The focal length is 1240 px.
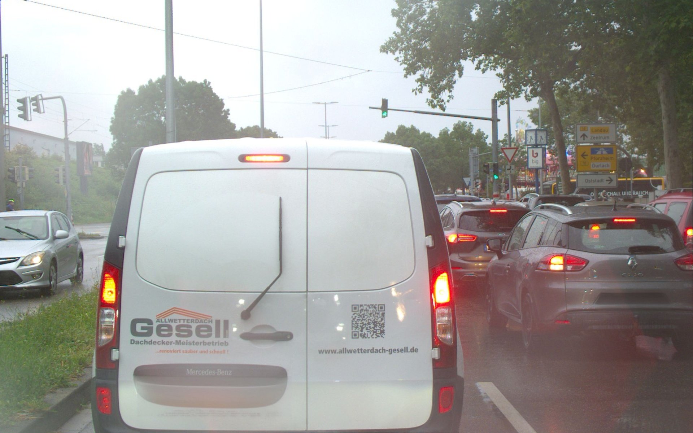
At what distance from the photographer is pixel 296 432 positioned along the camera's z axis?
546 cm

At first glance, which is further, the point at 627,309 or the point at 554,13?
the point at 554,13

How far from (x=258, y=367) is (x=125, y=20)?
1.65 m

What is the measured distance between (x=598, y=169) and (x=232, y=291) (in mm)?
39174

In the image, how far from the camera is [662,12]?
1157 inches

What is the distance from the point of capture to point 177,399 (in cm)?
550

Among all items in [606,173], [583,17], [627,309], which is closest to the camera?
[627,309]

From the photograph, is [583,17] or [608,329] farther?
[583,17]

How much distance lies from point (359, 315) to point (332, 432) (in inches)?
20.7

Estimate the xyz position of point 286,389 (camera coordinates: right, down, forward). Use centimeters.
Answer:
(-26, 78, 546)

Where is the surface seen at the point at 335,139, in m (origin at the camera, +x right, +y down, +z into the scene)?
(-0.04, -0.32, 5.55)

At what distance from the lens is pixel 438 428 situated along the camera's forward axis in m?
5.51

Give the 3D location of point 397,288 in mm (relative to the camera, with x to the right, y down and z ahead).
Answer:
(239, 339, 5500)

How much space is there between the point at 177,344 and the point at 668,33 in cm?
2909

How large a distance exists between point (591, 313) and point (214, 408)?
255 inches

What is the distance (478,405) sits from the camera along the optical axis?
5486 millimetres

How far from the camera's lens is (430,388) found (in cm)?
551

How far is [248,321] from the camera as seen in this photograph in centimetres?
546

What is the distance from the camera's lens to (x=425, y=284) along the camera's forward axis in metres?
5.52

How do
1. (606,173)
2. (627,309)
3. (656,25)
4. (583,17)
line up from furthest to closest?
(606,173)
(583,17)
(656,25)
(627,309)

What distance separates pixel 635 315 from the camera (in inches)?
444

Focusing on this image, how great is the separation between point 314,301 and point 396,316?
37cm

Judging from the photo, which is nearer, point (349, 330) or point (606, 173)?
point (349, 330)
